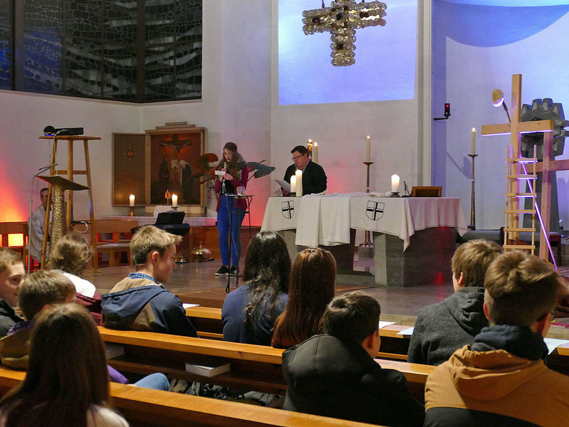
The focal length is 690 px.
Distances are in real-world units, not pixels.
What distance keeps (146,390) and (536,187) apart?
9085mm

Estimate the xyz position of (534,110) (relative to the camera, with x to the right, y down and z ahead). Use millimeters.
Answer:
(3771, -1553, 10383)

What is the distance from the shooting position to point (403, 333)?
3.20m

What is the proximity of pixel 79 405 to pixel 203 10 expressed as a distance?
11.1m

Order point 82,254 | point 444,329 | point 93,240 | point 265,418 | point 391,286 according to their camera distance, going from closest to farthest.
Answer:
point 265,418, point 444,329, point 82,254, point 391,286, point 93,240

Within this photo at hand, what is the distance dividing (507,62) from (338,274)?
5845 millimetres

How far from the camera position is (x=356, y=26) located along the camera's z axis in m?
7.74

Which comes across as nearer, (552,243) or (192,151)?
(552,243)

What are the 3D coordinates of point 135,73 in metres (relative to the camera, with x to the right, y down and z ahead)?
(-2.74, -2.59, 12.67)

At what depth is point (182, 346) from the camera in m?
2.90

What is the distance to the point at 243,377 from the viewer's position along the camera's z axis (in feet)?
9.99

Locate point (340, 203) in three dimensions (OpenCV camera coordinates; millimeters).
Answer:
(588, -104, 7250)

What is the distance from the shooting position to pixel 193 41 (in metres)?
12.2

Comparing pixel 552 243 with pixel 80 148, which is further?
pixel 80 148

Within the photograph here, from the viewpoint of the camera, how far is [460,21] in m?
11.6

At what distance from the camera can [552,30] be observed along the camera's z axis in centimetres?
1110

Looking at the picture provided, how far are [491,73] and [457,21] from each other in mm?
1065

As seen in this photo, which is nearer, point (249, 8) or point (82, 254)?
point (82, 254)

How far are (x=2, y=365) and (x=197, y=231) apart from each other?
324 inches

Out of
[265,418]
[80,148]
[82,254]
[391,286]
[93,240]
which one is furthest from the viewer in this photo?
[80,148]

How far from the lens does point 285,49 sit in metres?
12.7

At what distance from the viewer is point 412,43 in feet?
37.7

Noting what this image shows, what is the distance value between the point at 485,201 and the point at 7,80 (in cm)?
810
